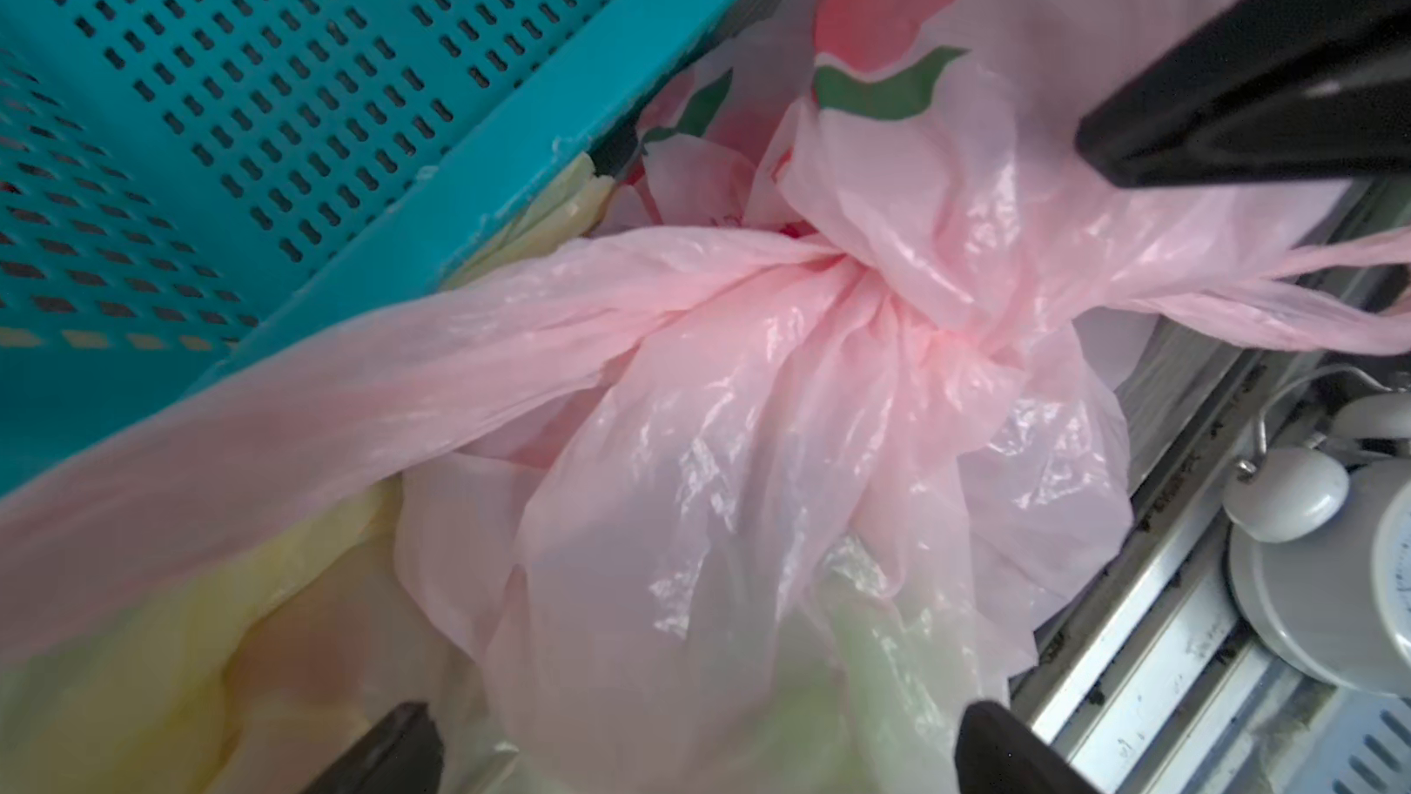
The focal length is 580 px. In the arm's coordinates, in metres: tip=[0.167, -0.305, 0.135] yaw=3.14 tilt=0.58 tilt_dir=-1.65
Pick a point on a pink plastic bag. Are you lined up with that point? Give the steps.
Pink plastic bag: at (755, 456)
Going straight down, the gripper lands at: (664, 600)
Offset right in the image ≈ 0.015 m
Offset up in the image ≈ 0.044 m
Image right, in the arm's axes = (cos(yaw), sin(yaw)) = (cos(3.14), sin(3.14)) = (-1.000, 0.002)
Image up, in the arm's axes = (-sin(yaw), cos(yaw)) = (-0.002, -1.000)
Move = offset right × image right + offset up × image up = 0.015 × (-1.000, 0.002) + 0.044 × (-0.002, -1.000) = (-0.015, -0.044) m
New position = tip + move = (0.167, -0.305) + (-0.015, -0.044) = (0.152, -0.349) m
Distance to move = √((-0.015)² + (-0.044)²) = 0.046 m
Lined up (within 0.02 m)? 0.046 ≥ 0.02, so no
